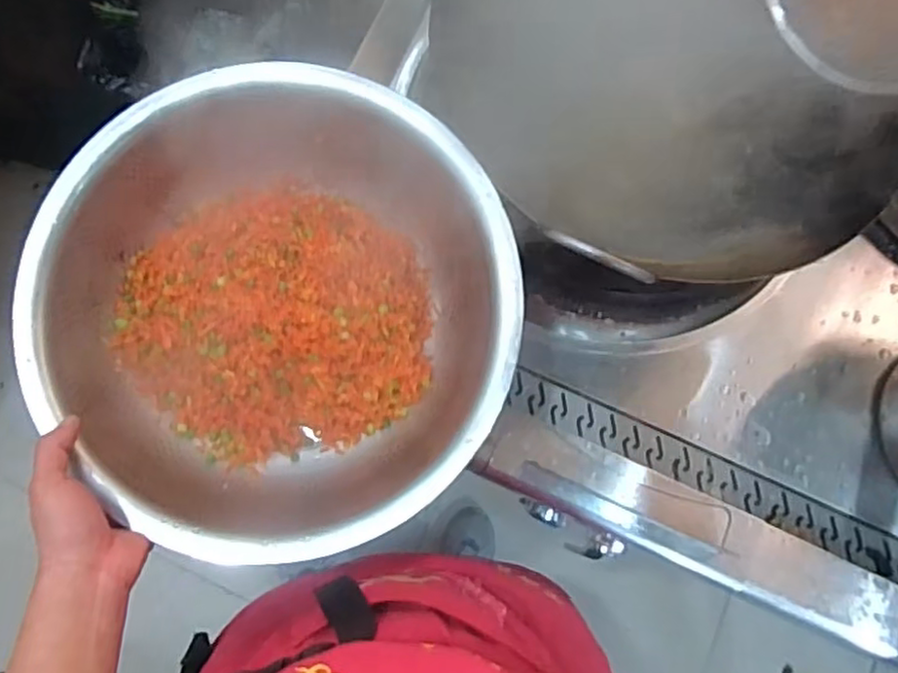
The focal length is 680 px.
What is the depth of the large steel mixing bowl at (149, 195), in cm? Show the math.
Edges: (10, 316), (523, 316)
Real size ≈ 43.0 cm
Apparent size = 523 - 10 = 513 px
Distance = focal length · real size / apparent size = 680 · 43.0 / 513 = 57.0 cm
